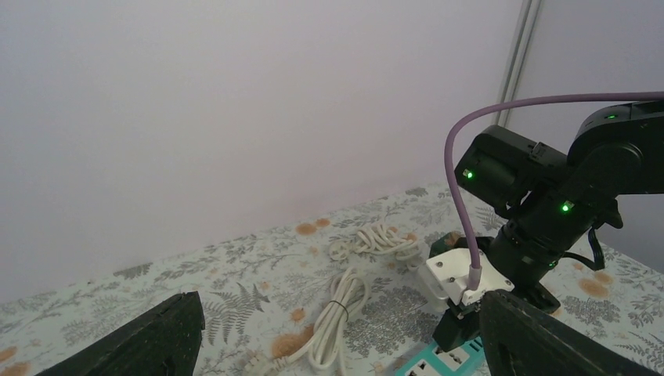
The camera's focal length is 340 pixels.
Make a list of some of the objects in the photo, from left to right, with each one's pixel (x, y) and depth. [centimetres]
white coiled cable: [349, 292], 48.6 cm
white coiled cable: [377, 239], 60.5 cm

